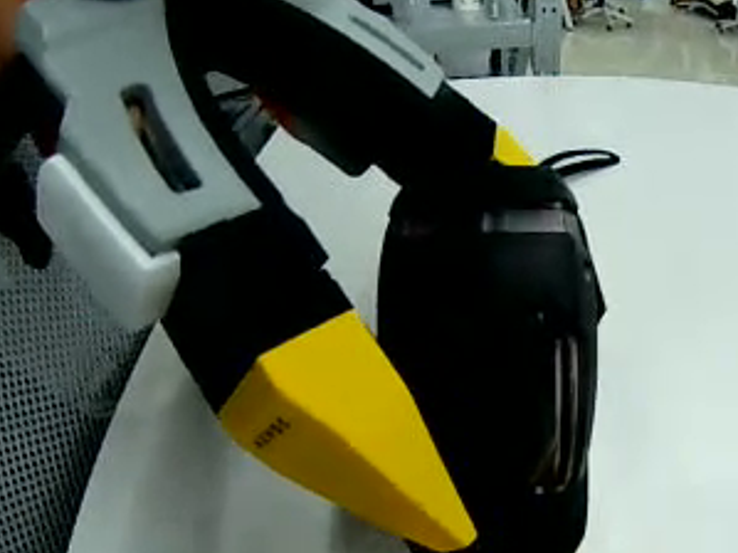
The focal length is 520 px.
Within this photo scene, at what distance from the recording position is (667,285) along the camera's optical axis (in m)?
0.193

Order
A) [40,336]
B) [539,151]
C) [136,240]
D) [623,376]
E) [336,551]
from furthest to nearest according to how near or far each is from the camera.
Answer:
[539,151] → [40,336] → [623,376] → [336,551] → [136,240]

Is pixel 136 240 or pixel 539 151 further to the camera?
pixel 539 151

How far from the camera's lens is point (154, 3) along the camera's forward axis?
9.4cm

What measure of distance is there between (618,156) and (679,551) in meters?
0.236

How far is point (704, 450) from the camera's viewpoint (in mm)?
131

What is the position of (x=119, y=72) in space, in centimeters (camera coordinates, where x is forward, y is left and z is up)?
(8.2, 4.6, 3.7)

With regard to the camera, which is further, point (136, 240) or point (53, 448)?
point (53, 448)

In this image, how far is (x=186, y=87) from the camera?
3.55 inches

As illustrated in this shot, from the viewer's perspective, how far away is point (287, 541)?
0.138m

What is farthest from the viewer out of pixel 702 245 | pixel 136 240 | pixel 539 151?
pixel 539 151

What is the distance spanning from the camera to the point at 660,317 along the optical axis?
0.180 meters

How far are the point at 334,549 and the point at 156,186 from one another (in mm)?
109

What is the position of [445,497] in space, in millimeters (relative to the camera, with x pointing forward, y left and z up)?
(83, -12, -38)

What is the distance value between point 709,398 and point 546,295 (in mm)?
107

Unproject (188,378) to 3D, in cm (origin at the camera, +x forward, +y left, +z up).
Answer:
(20.0, 7.4, -3.8)

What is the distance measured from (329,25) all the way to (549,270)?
90 millimetres

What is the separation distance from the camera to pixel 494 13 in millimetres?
900

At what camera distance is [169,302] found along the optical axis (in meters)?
0.078

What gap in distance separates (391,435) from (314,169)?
10.61 inches

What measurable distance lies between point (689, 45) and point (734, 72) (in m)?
0.616

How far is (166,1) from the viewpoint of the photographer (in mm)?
97

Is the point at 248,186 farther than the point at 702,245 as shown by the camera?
No
